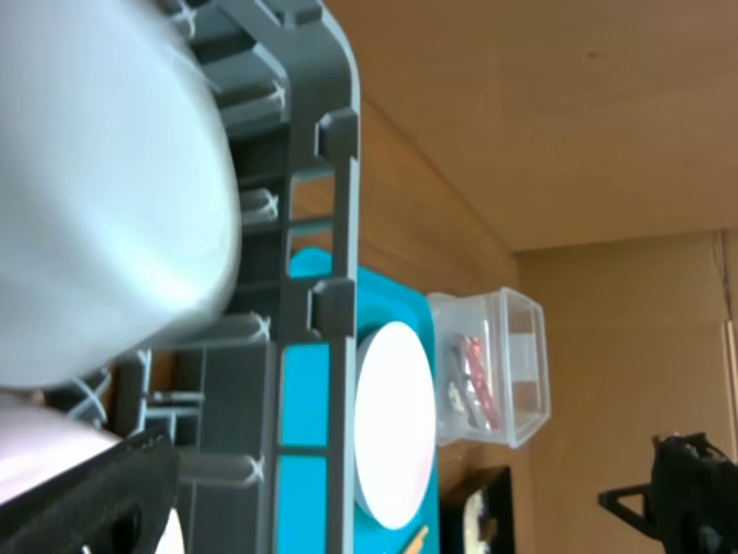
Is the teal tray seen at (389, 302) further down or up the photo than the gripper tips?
up

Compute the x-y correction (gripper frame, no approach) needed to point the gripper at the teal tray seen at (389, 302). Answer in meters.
0.028 m left, 0.178 m down

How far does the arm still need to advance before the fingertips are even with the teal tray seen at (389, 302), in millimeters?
385 mm

